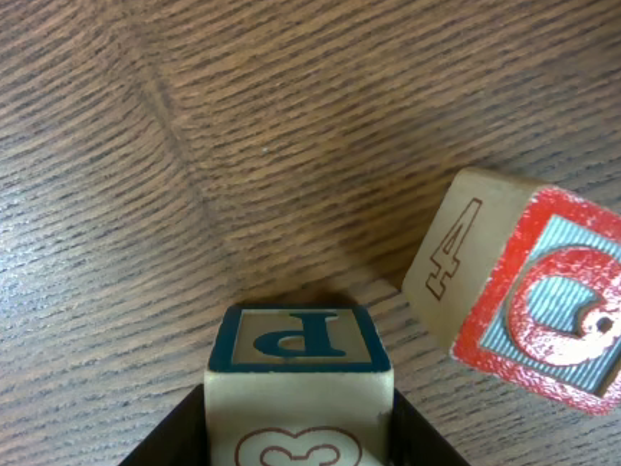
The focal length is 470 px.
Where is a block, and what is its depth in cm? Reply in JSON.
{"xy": [546, 288], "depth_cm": 6.9}
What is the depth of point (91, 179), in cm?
9.3
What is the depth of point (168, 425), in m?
0.07
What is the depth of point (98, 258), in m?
0.10
